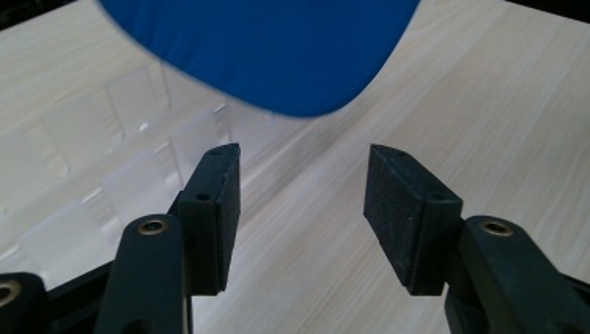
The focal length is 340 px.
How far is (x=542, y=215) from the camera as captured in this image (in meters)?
0.220

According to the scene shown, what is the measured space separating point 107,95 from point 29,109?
139mm

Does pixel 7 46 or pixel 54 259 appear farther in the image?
pixel 7 46

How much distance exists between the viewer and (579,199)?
0.228 meters

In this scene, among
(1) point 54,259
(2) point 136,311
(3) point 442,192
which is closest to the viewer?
(2) point 136,311

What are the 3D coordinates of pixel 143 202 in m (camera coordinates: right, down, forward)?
(-0.079, 0.019, 0.175)

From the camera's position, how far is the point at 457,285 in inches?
3.07

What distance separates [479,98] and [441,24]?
11.9 centimetres

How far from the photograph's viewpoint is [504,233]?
0.240 feet

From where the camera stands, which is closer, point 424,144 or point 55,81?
point 424,144

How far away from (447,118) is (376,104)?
0.183 ft

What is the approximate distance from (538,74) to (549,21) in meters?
0.105

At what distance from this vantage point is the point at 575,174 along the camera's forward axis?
24.1cm

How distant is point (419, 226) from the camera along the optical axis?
81 mm

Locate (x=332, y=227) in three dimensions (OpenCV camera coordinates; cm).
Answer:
(2.3, 3.8, 21.2)

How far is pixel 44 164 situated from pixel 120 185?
0.072 m

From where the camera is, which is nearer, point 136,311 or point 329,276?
point 136,311

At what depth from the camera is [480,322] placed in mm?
70

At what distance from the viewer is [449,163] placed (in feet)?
0.806

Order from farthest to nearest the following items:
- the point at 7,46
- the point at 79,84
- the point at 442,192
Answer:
1. the point at 7,46
2. the point at 79,84
3. the point at 442,192

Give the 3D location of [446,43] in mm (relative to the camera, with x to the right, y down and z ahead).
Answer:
(148, -122, 343)

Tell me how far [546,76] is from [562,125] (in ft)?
0.208

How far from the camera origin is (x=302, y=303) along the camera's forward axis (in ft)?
0.600
